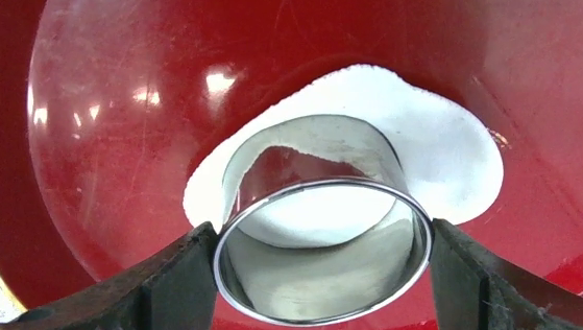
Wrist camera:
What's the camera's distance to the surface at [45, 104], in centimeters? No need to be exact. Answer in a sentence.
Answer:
The surface at [45, 104] is at a depth of 14cm.
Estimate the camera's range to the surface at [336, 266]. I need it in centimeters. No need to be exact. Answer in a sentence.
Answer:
The surface at [336, 266] appears at a camera distance of 16cm.
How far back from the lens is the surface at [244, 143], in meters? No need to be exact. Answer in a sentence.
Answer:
The surface at [244, 143] is at a depth of 0.15m.
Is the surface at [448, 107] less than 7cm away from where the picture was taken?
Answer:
no
